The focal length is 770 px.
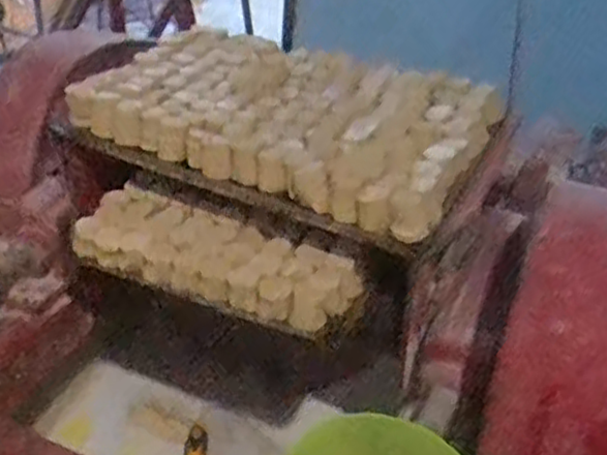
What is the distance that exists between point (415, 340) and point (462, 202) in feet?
0.51

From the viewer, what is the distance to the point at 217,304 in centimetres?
79.6

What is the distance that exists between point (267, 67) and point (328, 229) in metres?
0.30

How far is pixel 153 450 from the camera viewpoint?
1151 mm

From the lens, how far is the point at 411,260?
2.510ft

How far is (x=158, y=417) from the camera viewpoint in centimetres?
120.6

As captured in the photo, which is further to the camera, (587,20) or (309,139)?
(587,20)

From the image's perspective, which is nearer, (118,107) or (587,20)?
(118,107)

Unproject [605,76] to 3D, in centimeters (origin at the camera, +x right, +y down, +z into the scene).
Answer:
(43.2, -21.7, 112.3)

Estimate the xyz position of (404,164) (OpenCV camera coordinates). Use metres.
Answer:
(0.106, -0.065, 0.810)

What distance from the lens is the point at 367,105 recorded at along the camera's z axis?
93.1 cm

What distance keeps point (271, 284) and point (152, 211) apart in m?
0.20

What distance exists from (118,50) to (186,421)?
0.57 metres

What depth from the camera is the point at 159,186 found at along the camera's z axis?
2.935ft

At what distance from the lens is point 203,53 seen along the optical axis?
103.9cm

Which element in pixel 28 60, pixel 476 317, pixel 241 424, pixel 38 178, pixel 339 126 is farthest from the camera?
pixel 241 424

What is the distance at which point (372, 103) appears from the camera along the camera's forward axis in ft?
3.05

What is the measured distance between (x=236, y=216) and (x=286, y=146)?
96 mm

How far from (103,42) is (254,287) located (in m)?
0.47

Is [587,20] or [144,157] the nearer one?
[144,157]

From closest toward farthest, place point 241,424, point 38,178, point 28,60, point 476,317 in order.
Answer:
point 476,317 → point 38,178 → point 28,60 → point 241,424

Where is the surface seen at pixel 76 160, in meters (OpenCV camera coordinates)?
(-0.272, -0.080, 0.907)

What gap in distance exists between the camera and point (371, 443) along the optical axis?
24.54 inches
